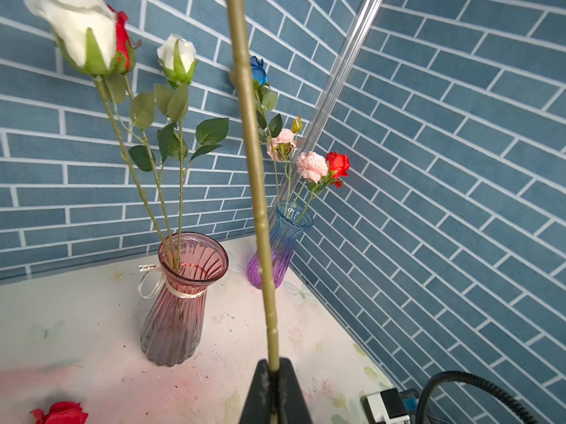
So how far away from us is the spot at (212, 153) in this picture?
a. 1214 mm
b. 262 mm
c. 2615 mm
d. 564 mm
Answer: d
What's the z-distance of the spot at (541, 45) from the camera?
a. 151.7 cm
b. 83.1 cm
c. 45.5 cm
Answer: c
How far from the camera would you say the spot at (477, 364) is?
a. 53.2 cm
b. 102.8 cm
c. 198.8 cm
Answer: a
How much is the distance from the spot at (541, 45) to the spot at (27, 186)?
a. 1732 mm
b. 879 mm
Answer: b
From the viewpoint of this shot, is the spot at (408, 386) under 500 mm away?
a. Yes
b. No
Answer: b
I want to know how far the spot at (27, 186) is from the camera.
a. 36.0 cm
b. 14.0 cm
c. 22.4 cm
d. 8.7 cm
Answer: a
